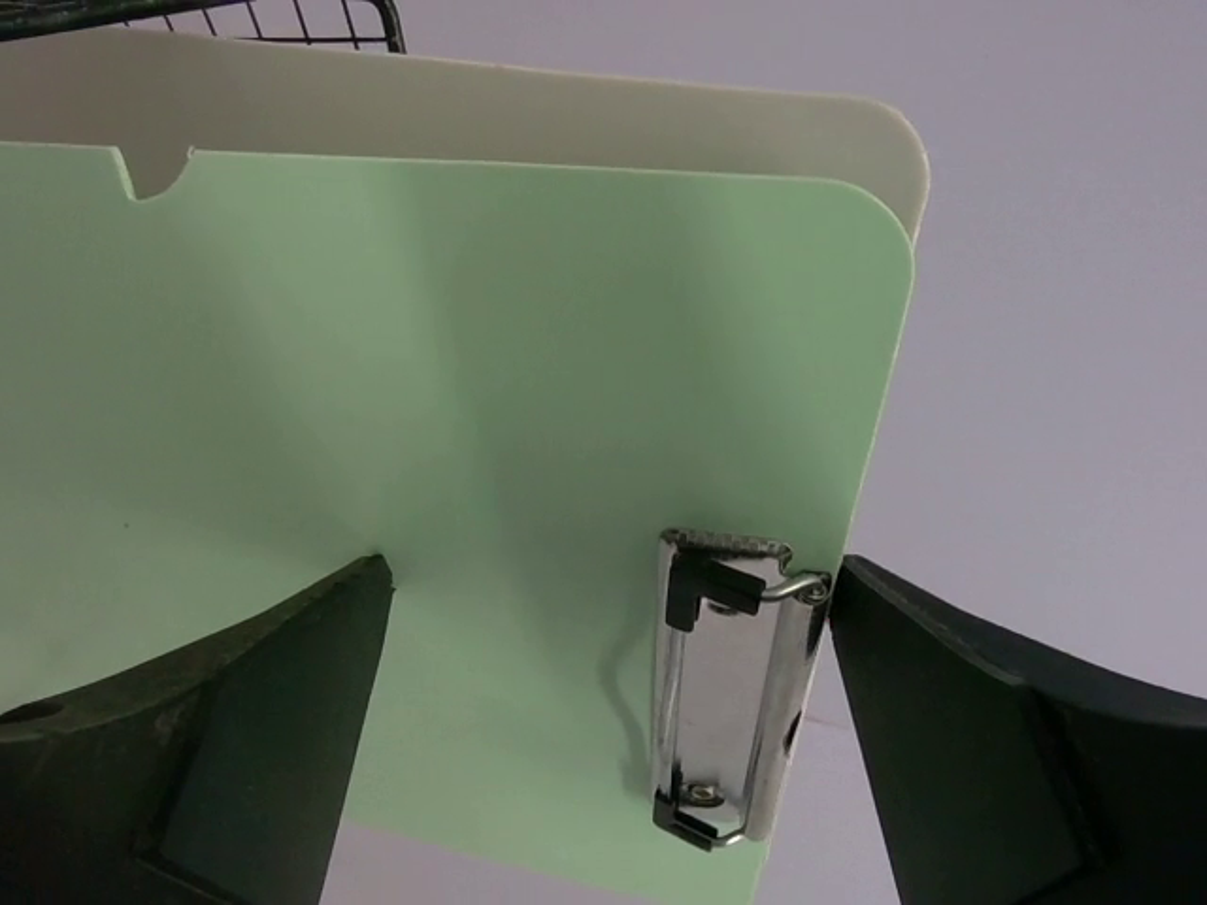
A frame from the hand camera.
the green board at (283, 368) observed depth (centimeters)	13.0
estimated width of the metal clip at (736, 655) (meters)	0.027
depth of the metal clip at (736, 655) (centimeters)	13.1
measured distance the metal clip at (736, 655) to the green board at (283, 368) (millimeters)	94
